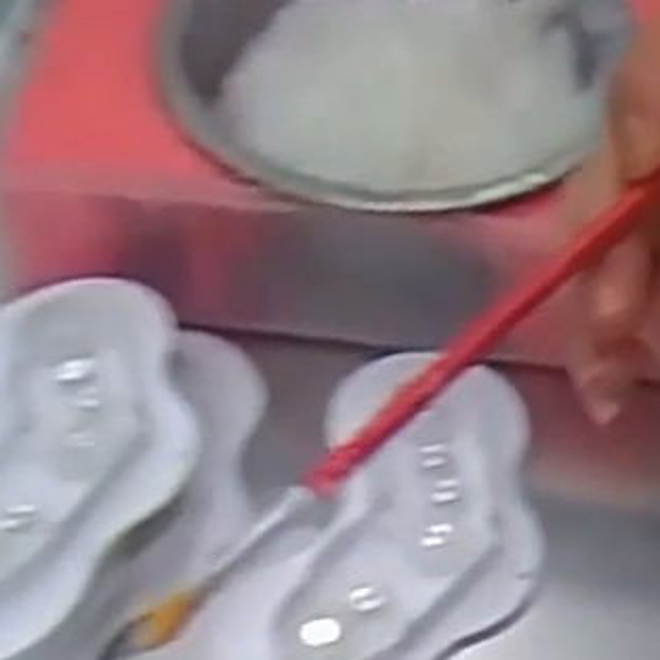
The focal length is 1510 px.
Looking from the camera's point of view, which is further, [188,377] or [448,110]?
[448,110]

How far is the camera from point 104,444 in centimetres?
44.4

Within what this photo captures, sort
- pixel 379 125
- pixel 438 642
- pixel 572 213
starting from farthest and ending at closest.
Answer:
pixel 379 125 > pixel 572 213 > pixel 438 642

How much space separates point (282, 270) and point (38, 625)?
16.5 centimetres

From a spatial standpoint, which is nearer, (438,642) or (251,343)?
(438,642)

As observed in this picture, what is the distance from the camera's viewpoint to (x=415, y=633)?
0.44m

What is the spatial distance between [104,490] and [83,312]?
3.17 inches

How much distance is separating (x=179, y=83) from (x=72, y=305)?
9.4cm

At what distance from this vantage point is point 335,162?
54.2cm

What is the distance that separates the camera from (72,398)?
45.9 centimetres

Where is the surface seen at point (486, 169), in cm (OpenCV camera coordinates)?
(5.7, -5.9, 56.1)

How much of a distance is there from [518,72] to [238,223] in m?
0.13

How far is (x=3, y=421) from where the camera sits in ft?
1.46

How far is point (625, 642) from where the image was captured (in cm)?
55.2

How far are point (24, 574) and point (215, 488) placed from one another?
77mm

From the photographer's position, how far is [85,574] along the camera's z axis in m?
0.41

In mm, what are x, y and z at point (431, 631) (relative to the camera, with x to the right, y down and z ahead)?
(30, 88, 437)

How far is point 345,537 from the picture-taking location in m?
0.45

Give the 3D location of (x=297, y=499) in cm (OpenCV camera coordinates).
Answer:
(-0.6, 3.0, 26.9)

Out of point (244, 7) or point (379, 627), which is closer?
point (379, 627)

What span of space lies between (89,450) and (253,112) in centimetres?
15.0

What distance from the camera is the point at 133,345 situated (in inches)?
18.97

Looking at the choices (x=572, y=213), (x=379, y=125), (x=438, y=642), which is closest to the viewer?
(x=438, y=642)
